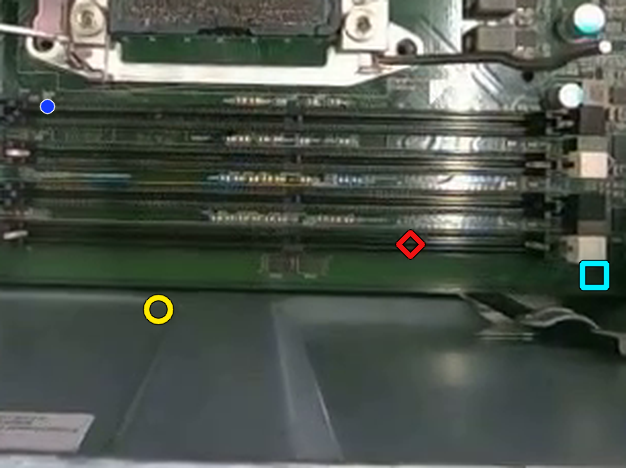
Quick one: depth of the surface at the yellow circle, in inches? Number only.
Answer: 7.6
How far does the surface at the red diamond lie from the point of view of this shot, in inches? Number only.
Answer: 8.5
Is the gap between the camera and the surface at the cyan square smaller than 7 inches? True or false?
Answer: False.
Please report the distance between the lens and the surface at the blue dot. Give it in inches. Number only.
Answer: 8.0
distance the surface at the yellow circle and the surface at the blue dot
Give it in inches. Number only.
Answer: 2.4
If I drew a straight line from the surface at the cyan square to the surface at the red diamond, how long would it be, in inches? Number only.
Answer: 1.9
